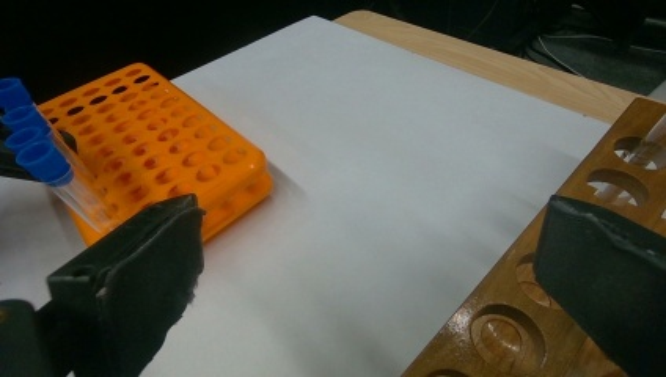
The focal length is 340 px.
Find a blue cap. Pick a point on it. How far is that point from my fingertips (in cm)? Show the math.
Where the fingertips would meet: pixel (359, 208), depth ≈ 11.2 cm
Blue cap: pixel (40, 159), depth ≈ 15.8 cm
Forward = object depth − fingertip depth = 15.8 − 11.2 = 4.6 cm
Right of the fingertips ≈ -14.5 cm
Down from the fingertips ≈ -2.0 cm
Total distance = √(forward² + right² + down²) = √(4.6² + (-14.5)² + (-2.0)²) = 15.3 cm
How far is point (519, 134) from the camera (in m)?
0.300
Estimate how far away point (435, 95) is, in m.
0.355
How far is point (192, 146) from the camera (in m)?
0.261
